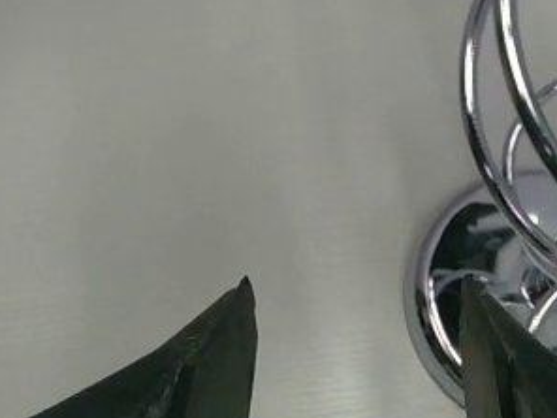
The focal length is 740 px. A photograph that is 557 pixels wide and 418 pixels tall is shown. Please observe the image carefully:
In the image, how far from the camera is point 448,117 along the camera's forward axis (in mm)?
437

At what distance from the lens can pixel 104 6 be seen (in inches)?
18.86

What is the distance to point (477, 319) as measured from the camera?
0.123 m

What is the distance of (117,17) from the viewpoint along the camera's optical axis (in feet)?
1.559

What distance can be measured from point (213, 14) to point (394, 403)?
26.3 cm

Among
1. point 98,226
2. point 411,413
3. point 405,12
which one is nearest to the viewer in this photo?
point 411,413

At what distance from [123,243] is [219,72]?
11.9 centimetres

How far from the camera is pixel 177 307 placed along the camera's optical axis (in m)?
0.397

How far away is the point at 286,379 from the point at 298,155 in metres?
0.129

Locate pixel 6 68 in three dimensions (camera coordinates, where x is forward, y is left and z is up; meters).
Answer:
(0.463, 0.159, 0.083)

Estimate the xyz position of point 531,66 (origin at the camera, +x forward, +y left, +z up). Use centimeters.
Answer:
(44.9, -16.0, 9.0)

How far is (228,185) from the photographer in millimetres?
425

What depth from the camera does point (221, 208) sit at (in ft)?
1.376

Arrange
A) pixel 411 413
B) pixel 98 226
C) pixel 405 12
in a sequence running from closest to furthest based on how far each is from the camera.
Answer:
pixel 411 413 < pixel 98 226 < pixel 405 12

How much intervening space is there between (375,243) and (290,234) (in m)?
0.047

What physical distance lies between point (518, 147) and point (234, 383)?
13.32 inches

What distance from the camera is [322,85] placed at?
1.475 feet

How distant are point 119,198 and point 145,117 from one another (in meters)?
0.053

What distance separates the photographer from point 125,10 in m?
0.477

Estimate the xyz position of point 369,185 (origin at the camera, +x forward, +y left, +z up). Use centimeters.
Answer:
(42.1, -5.3, 1.4)

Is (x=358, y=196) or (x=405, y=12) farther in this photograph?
(x=405, y=12)

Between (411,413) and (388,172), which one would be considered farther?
(388,172)
